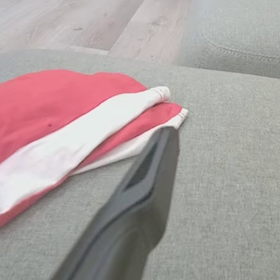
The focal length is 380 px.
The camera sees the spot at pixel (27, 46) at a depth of 131.7 cm.
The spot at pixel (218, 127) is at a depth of 33.2 cm.
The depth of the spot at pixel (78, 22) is 152.2 cm.
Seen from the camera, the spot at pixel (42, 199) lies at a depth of 27.1 cm.
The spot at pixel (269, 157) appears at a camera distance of 29.6 cm.
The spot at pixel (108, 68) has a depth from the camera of 44.6 cm.
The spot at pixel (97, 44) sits 137.1 cm from the camera.
